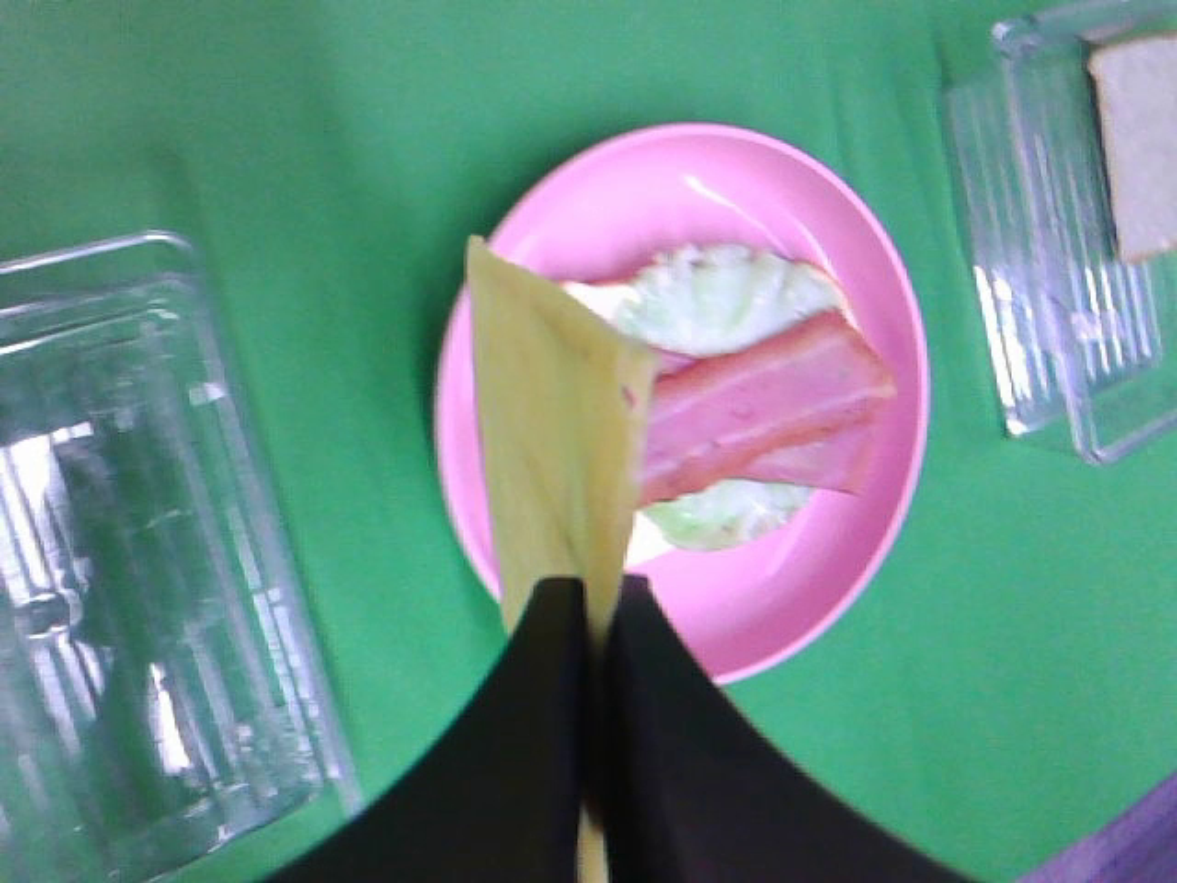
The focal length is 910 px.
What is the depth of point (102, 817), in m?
0.281
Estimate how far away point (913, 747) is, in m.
0.427
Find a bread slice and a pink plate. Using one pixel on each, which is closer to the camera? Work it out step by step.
Bread slice: pixel (1133, 72), depth ≈ 44.7 cm
Pink plate: pixel (655, 188), depth ≈ 34.2 cm
Depths: 34.2 < 44.7
Answer: pink plate
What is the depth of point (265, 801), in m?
0.302
